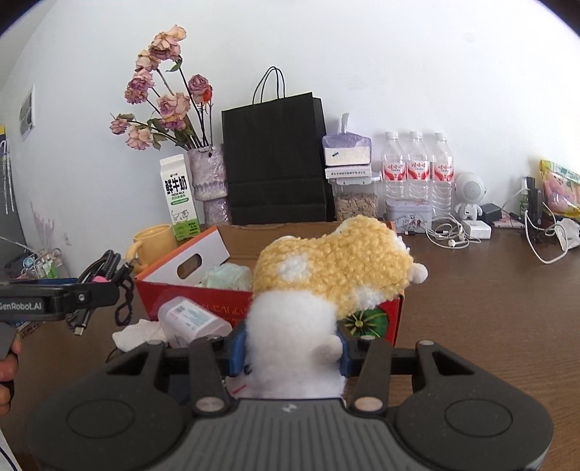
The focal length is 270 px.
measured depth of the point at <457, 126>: 0.521 m
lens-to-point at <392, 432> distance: 0.046 m
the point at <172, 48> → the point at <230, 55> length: 0.285 m
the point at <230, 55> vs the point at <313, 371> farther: The point at <230, 55>
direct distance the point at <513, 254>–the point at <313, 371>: 0.525 m
